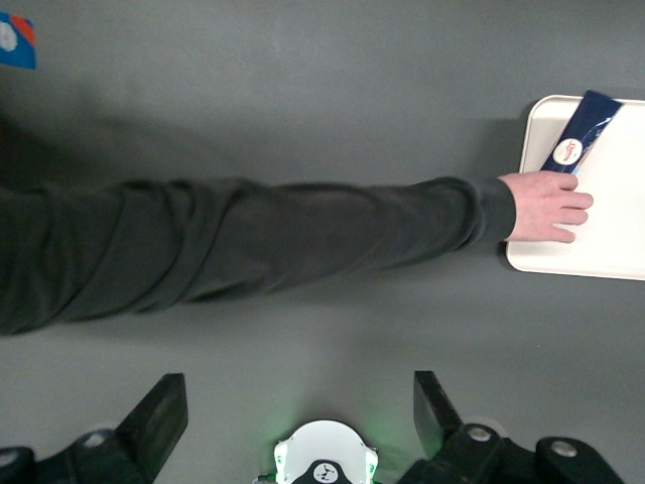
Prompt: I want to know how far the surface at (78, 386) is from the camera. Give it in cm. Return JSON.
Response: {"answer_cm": 67.1}

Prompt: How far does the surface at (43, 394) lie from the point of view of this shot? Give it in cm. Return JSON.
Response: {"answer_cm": 67.4}

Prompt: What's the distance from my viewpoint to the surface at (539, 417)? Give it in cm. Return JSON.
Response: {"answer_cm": 65.5}

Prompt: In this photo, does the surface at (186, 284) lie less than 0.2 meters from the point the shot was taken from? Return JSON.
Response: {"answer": false}

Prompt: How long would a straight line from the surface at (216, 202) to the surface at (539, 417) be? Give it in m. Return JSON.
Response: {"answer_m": 0.655}

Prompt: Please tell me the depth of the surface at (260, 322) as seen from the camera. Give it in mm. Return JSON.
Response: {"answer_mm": 640}

